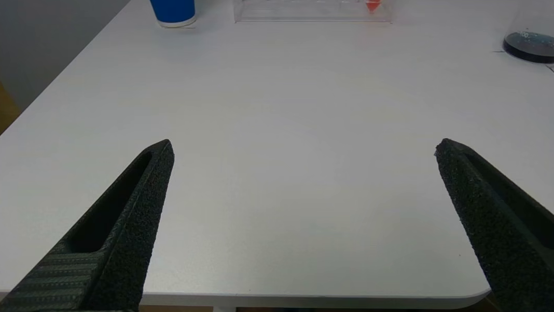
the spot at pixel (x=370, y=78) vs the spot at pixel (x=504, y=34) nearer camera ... The spot at pixel (x=370, y=78).
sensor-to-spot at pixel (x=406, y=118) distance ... 34.0 centimetres.
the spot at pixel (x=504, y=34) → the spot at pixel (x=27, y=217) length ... 62.0 centimetres.
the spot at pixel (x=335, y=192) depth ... 27.0 centimetres.
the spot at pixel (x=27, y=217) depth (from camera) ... 25.7 centimetres.
